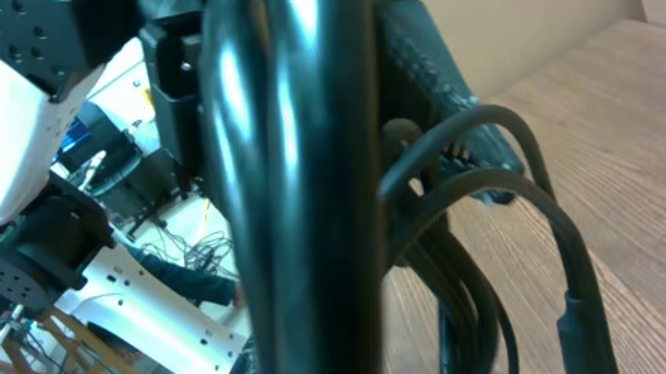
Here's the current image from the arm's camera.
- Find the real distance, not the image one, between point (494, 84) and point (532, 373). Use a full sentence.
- From point (494, 84) to point (532, 373) it is 647 mm.
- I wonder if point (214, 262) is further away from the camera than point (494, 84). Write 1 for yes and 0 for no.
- 1
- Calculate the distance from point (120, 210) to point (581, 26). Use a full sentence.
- The actual distance between point (120, 210) and point (581, 26) is close to 3716 mm.
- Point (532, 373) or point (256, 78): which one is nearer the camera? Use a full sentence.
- Between point (532, 373) and point (256, 78), the lens is nearest to point (256, 78).
